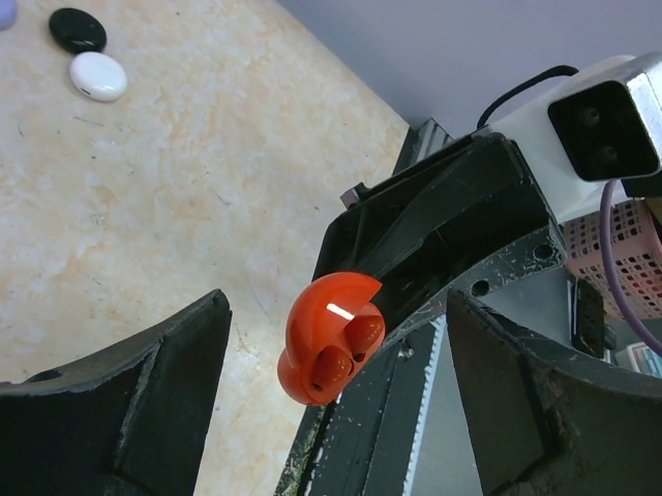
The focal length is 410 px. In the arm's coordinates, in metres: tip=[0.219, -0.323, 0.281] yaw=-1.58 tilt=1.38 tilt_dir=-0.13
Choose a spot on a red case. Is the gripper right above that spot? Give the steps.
Red case: pixel (326, 346)
Where the gripper would land: (338, 300)
Offset right in the picture ≈ -0.003 m
Offset up in the picture ≈ -0.016 m
Picture right, in the arm's axes = (cos(yaw), sin(yaw)) = (cos(-1.58), sin(-1.58)) = (-0.009, -1.000)
Picture up, in the arm's axes = (-sin(yaw), cos(yaw)) = (1.000, -0.009)
Move = offset right × picture right + offset up × picture up = -0.003 × (-0.009, -1.000) + (-0.016) × (1.000, -0.009) = (-0.016, 0.003) m
Goal = tip + move = (0.219, -0.323) + (-0.016, 0.003) = (0.203, -0.320) m
Length of the move = √((-0.016)² + 0.003²) = 0.016 m
Lined up (within 0.02 m)? 0.016 < 0.02, so yes
